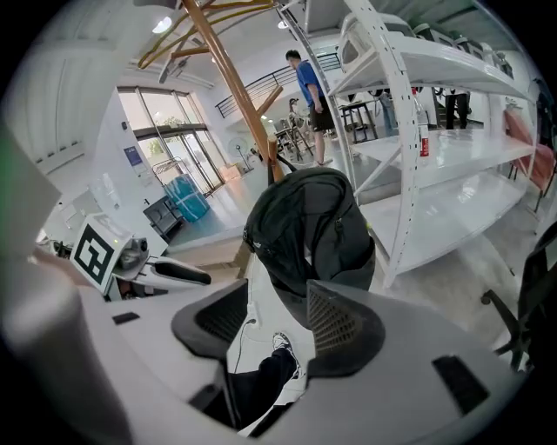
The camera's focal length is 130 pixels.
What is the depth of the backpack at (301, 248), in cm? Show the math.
Real size ≈ 24.2 cm
Opposite edges: (267, 270), (360, 212)
Size in pixels = √((360 - 267)² + (270 - 212)²) = 110 px
Depth = focal length · real size / size in pixels = 130 · 24.2 / 110 = 28.6 cm
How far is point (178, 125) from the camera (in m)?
3.100
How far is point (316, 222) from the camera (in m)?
0.281
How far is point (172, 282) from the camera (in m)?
0.130
